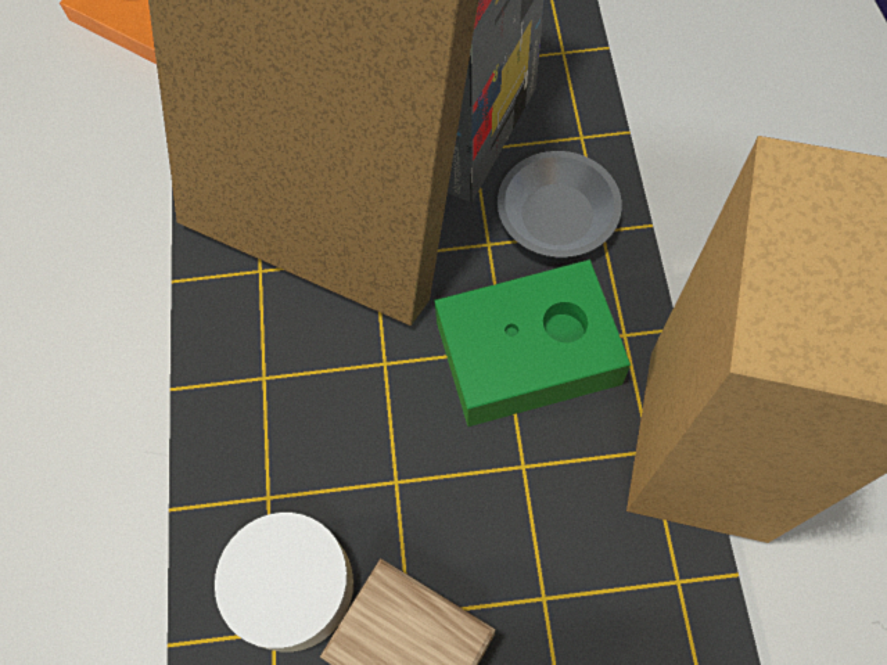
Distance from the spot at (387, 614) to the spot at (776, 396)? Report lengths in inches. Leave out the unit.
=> 6.2
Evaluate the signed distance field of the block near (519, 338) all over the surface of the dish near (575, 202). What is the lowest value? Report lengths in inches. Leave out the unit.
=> 0.3
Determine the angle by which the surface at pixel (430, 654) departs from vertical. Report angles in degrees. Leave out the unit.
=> 90
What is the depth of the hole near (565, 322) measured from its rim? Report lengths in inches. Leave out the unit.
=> 0.5
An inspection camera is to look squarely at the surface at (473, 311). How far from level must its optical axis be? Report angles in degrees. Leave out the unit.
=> 90
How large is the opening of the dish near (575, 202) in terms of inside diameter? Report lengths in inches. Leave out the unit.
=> 1.9
